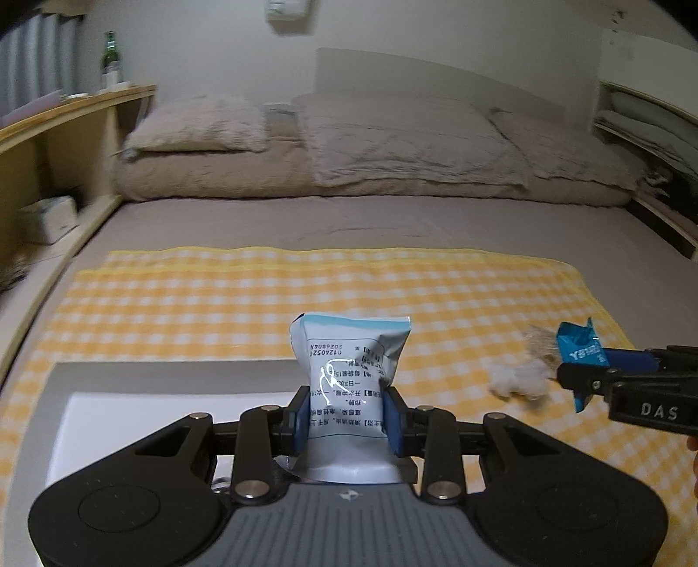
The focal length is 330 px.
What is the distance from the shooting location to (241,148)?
0.718 m

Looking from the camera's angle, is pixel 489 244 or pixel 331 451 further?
pixel 489 244

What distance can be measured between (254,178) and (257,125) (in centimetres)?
17.5

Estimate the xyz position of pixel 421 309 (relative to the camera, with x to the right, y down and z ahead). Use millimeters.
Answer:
(106, -12, 473)

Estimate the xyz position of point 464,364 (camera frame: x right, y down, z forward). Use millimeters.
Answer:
(147, 60, 396)

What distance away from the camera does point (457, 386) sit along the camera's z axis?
371 millimetres

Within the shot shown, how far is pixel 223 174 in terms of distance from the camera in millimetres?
690

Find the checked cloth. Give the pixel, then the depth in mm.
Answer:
[305,287], 491 mm

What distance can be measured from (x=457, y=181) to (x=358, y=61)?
565mm

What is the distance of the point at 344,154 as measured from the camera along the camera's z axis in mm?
748

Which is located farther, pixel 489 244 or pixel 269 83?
pixel 269 83

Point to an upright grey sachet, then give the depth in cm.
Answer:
(349,371), 14.7 cm

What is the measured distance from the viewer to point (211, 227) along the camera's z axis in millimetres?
605

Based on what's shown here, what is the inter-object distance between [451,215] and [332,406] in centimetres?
72.3

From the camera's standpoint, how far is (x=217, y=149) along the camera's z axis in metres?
0.700

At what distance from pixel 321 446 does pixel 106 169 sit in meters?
0.900

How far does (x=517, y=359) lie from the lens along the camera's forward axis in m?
0.404

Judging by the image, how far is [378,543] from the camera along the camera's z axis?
0.146ft

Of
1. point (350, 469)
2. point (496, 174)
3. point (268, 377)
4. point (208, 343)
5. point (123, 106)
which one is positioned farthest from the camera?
point (496, 174)
